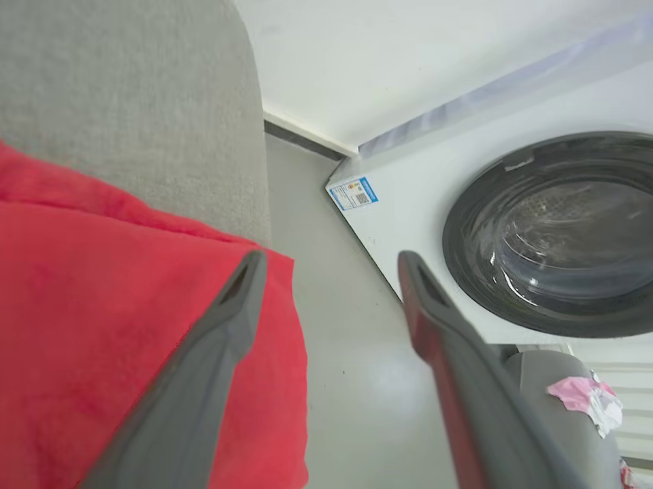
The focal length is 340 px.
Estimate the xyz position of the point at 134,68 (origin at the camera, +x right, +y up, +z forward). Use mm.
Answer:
(-112, 103, 189)

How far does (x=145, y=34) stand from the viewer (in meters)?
0.200

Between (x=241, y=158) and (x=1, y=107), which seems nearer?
(x=1, y=107)

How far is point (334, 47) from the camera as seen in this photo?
0.500 metres

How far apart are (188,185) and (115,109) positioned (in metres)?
0.056

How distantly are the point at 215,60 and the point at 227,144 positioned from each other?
0.224ft

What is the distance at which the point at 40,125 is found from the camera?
146 millimetres

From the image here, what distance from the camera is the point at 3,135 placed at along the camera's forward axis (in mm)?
135

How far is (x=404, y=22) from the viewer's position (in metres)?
0.460

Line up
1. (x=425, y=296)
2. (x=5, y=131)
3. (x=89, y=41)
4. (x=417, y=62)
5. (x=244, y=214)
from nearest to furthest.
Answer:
(x=425, y=296)
(x=5, y=131)
(x=89, y=41)
(x=244, y=214)
(x=417, y=62)

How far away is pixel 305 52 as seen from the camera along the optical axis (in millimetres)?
504

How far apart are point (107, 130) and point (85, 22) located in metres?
0.064

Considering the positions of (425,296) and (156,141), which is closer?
(425,296)

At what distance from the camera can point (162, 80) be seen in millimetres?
203

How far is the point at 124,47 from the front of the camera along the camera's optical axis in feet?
0.613

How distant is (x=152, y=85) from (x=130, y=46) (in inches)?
0.96

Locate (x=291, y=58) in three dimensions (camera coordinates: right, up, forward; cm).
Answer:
(-5.5, 29.2, 51.3)
